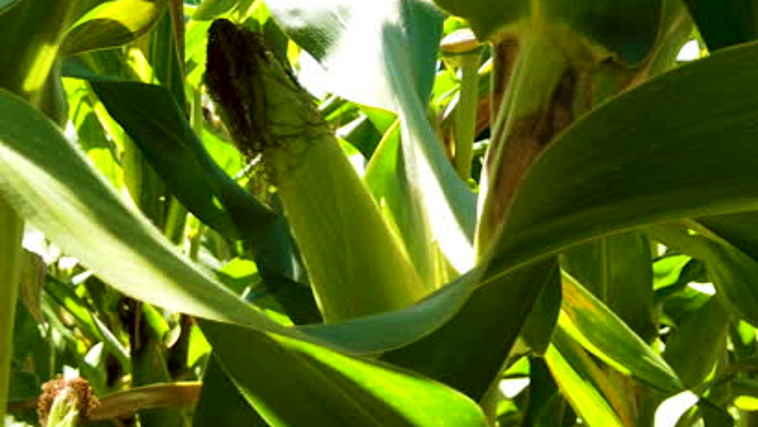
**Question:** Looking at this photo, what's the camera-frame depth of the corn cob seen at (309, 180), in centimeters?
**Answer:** The camera is 135.4cm from the corn cob seen at (309, 180).

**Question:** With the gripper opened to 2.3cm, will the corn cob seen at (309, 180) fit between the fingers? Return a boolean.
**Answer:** False

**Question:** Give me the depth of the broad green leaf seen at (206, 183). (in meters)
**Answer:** It's 1.568m away.

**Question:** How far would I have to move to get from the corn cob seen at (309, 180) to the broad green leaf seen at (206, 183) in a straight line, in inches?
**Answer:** ~9.3in

